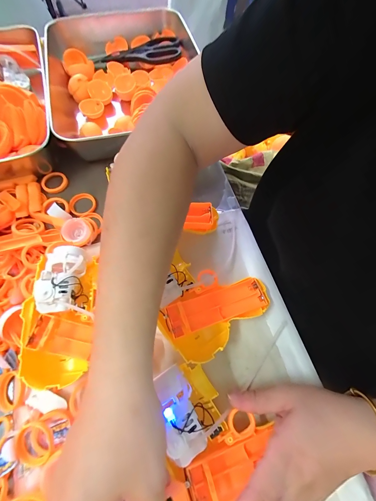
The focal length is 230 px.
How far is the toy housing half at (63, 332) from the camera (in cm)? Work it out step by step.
Edge pixels: (95, 258), (31, 388)
Physical size across the view ~ 14.9 cm
Apparent size = sqrt((95 - 31)**2 + (388 - 258)**2) = 145 px
Depth = focal length * physical size / apparent size = 230 * 14.9 / 145 = 23.6 cm
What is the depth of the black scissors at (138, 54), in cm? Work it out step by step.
Edge pixels: (92, 62), (182, 47)
Physical size across the view ~ 16.8 cm
Apparent size = sqrt((182 - 92)**2 + (62 - 47)**2) = 91 px
Depth = focal length * physical size / apparent size = 230 * 16.8 / 91 = 42.5 cm
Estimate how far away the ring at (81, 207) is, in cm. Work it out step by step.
Edge pixels: (68, 204), (97, 204)
Physical size across the view ~ 3.9 cm
Apparent size = 97 - 68 = 29 px
Depth = focal length * physical size / apparent size = 230 * 3.9 / 29 = 30.9 cm
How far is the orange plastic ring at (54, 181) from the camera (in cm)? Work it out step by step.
Edge pixels: (40, 183), (68, 183)
Physical size across the view ~ 4.0 cm
Apparent size = 68 - 40 = 28 px
Depth = focal length * physical size / apparent size = 230 * 4.0 / 28 = 32.9 cm
